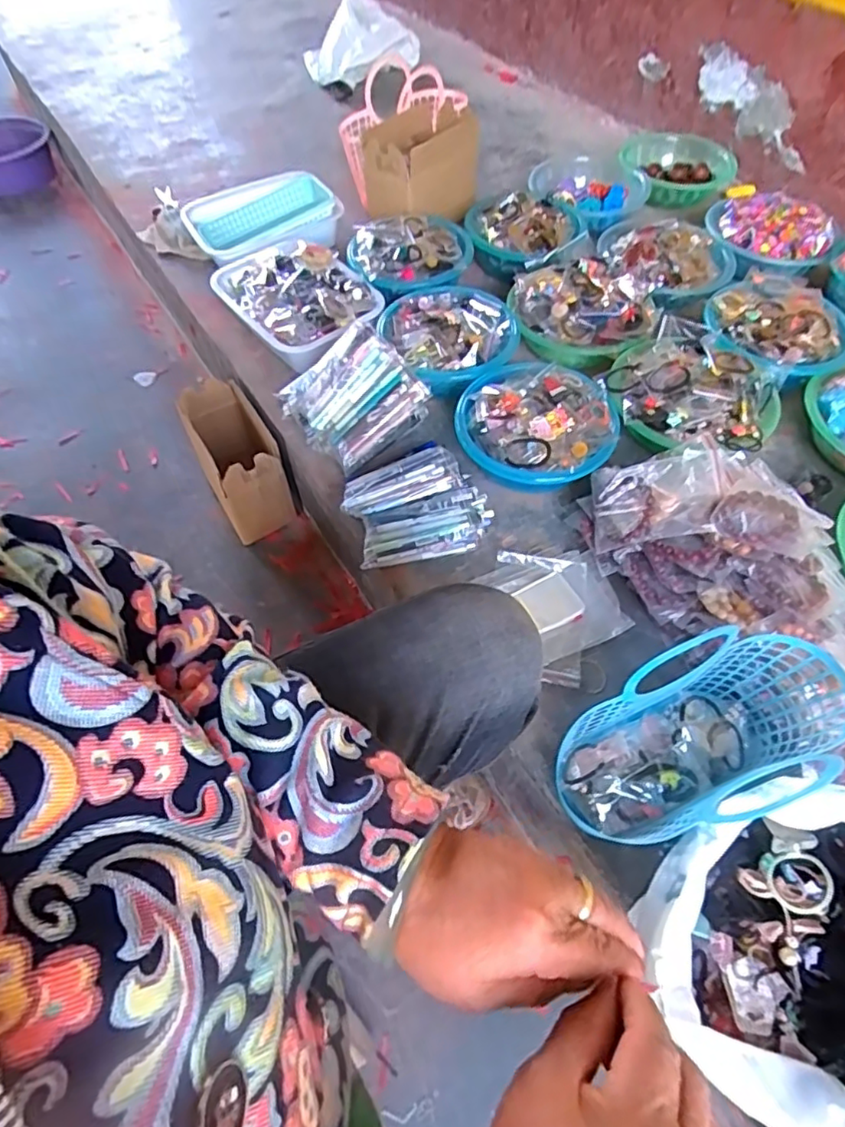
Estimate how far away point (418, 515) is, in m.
0.781
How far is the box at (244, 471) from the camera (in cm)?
103.2
